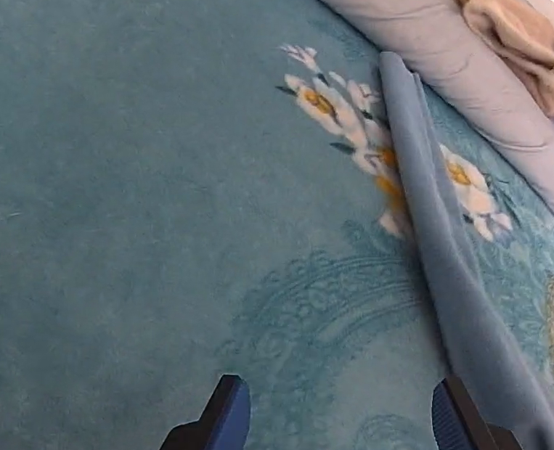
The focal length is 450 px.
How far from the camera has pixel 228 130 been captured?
9.62 inches

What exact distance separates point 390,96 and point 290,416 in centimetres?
26.9

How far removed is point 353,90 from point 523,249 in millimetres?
201

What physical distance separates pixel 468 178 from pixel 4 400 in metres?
0.363

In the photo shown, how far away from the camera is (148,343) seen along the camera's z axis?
6.38 inches

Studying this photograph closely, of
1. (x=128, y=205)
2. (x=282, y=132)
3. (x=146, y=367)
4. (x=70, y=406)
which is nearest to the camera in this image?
(x=70, y=406)

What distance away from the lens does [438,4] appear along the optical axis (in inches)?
17.20

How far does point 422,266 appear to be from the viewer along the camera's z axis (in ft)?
0.884

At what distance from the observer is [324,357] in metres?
0.198

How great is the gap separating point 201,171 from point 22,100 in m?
0.100

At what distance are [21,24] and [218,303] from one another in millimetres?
193

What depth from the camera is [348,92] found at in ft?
1.089

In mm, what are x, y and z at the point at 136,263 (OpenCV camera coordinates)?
(-58, 15, 177)

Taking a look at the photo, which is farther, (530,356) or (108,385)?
(530,356)

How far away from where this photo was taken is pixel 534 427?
0.189 metres

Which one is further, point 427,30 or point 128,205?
point 427,30

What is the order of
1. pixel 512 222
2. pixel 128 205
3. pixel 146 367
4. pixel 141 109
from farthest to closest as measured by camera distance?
pixel 512 222 → pixel 141 109 → pixel 128 205 → pixel 146 367

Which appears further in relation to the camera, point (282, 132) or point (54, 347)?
point (282, 132)

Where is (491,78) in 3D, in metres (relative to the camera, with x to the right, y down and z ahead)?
(0.215, -0.156, 0.403)

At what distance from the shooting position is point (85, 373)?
143 mm

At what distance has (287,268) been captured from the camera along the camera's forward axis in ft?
0.707

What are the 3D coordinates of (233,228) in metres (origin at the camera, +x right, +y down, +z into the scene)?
(-0.021, 0.001, 0.212)

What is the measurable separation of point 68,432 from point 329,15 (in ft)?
1.260
